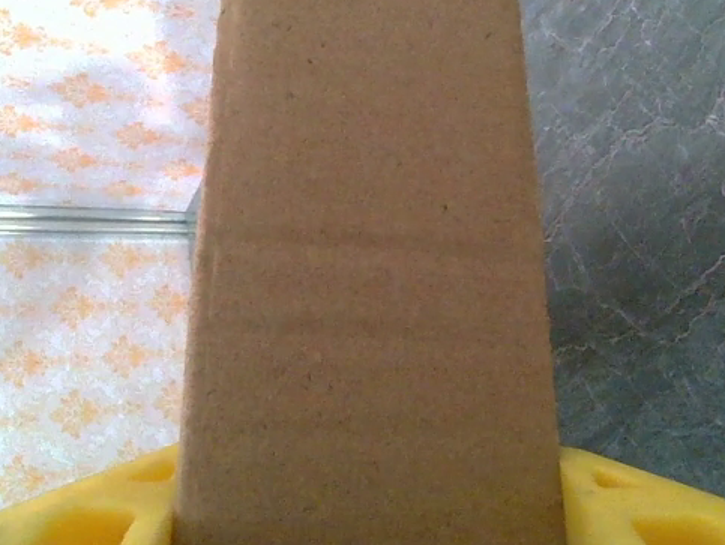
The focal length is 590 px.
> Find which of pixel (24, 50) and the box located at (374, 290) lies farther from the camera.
pixel (24, 50)
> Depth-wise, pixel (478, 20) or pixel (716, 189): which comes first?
pixel (478, 20)
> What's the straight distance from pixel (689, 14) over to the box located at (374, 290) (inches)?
7.5 inches
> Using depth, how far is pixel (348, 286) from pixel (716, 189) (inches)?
6.7 inches
